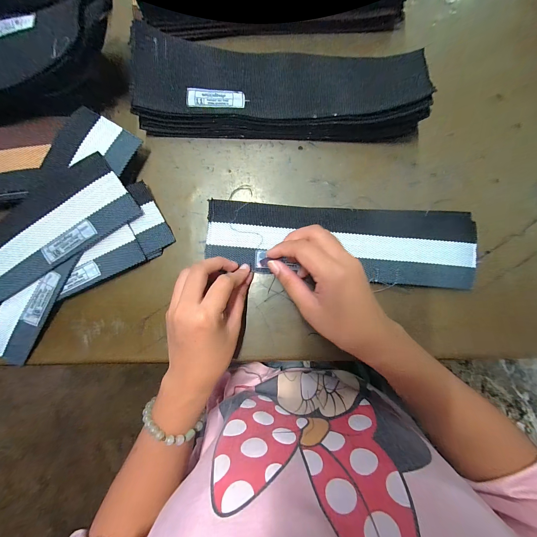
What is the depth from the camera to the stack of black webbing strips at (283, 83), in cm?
25.7
